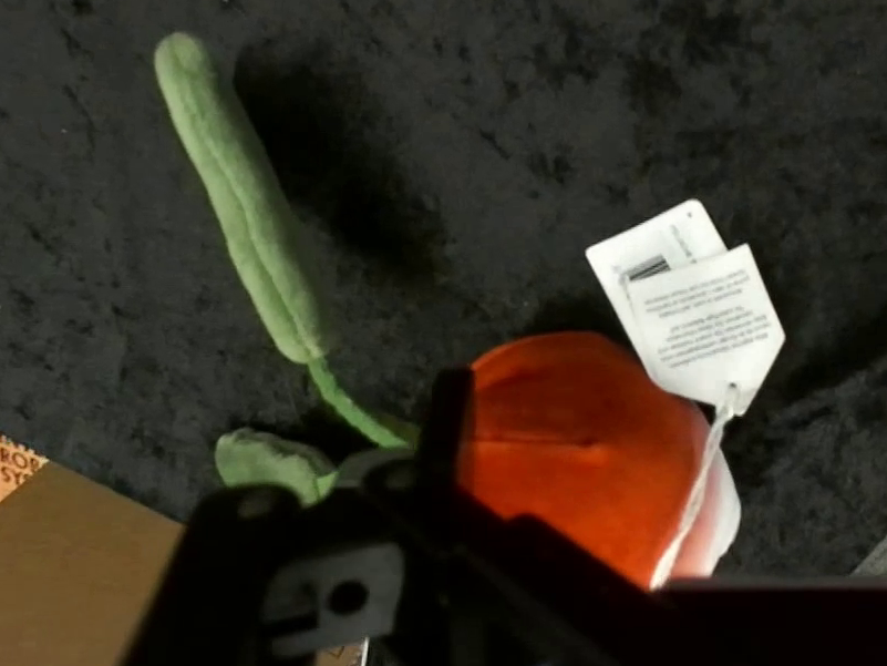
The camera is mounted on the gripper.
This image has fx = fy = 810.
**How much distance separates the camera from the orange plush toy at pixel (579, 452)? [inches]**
Approximately 7.1 inches

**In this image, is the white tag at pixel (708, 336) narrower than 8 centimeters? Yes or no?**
Yes

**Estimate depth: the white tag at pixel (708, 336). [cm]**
Approximately 20.3 centimeters

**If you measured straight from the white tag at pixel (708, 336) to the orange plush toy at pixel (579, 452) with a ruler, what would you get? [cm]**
Approximately 4.7 centimeters

